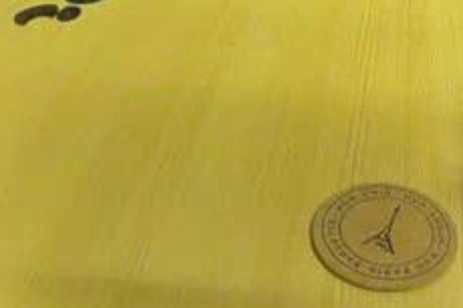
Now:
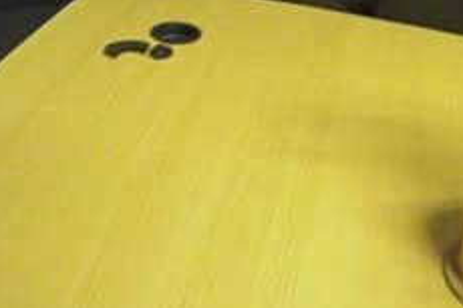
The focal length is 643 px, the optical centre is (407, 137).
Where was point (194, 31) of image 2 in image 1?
out of view
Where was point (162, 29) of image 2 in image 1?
out of view
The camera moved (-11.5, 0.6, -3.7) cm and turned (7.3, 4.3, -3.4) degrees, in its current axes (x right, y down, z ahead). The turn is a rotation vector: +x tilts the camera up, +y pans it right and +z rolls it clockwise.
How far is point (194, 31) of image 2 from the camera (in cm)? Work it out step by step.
In image 1: out of view, so can't triangulate
Depth by eye ≈ 58.8 cm
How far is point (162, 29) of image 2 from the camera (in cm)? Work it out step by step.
In image 1: out of view, so can't triangulate
Depth by eye ≈ 57.7 cm
